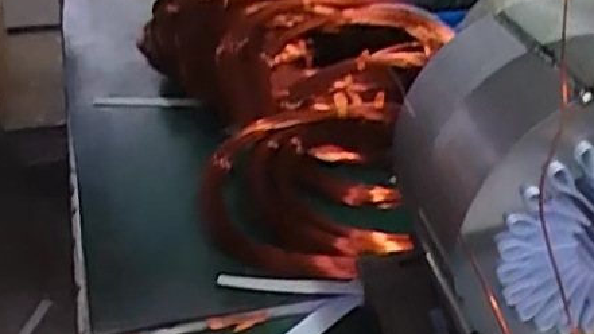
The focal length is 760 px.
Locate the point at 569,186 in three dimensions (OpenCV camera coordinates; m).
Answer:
(0.119, 0.008, 0.324)

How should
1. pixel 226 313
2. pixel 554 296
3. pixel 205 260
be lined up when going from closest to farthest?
pixel 554 296 < pixel 226 313 < pixel 205 260

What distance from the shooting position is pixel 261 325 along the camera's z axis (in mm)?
460

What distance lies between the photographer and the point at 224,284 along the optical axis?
1.548 feet

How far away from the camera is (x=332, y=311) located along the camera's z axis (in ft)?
1.541

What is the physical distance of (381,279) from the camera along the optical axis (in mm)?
469

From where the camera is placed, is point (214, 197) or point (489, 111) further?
point (214, 197)

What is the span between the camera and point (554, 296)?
355 mm

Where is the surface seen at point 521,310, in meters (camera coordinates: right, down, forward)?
(0.108, 0.069, 0.355)

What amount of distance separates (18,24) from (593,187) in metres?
2.303

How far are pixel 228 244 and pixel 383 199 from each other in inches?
5.48

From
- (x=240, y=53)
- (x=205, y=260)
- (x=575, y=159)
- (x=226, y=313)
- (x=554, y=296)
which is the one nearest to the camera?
(x=575, y=159)

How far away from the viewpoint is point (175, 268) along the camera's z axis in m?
0.523

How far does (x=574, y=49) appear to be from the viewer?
1.118 ft

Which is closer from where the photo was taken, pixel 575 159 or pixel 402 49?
pixel 575 159

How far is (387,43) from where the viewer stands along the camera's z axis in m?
0.709

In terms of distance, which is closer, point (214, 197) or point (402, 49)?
point (214, 197)

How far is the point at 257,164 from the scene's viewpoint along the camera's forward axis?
1.939 ft

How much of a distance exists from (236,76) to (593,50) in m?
0.436

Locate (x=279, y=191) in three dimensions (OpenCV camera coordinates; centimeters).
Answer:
(-1.3, 1.9, 57.7)

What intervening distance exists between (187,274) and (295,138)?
5.43 inches

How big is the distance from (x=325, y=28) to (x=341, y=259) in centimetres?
30.3

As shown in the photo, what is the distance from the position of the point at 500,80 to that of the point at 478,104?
0.61 inches
